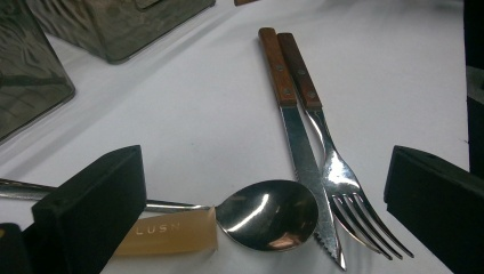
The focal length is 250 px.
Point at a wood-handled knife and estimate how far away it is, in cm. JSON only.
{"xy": [308, 174], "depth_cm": 14.6}
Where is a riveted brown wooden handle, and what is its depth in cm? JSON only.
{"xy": [283, 86], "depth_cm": 18.6}
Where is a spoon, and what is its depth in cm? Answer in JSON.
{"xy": [267, 214], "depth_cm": 12.3}
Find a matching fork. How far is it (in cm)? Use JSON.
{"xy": [352, 208], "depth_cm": 13.4}
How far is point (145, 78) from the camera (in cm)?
19.7
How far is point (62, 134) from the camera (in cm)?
15.8
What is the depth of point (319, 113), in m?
0.177
